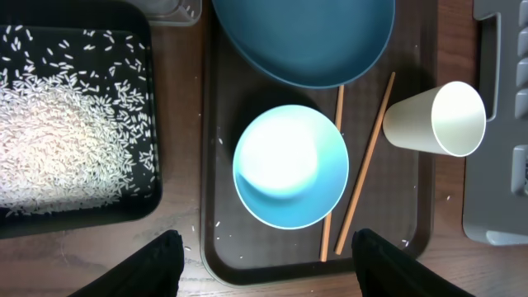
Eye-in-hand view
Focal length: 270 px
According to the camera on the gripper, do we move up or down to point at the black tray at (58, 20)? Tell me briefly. Needs to go up.
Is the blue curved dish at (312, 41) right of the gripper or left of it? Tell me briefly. Looks like right.
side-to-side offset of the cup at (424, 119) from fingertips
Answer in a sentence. It comes to 6.3 in to the right.
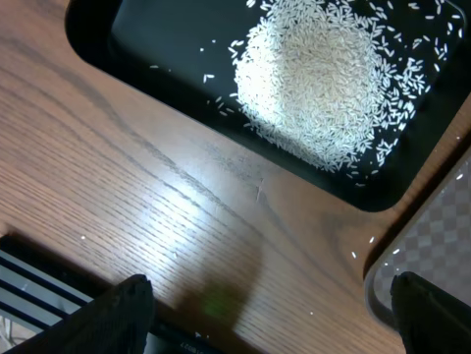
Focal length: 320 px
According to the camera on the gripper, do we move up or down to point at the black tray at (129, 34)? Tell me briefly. Needs to go up.
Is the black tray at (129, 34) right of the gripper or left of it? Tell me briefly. Looks like left.
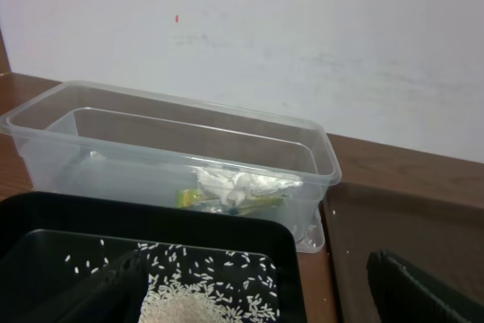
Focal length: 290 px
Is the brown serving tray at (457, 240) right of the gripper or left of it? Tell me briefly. Looks like right.
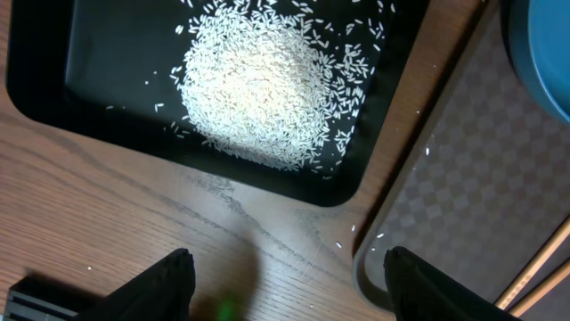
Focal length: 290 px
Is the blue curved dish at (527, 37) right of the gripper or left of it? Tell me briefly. Looks like right.
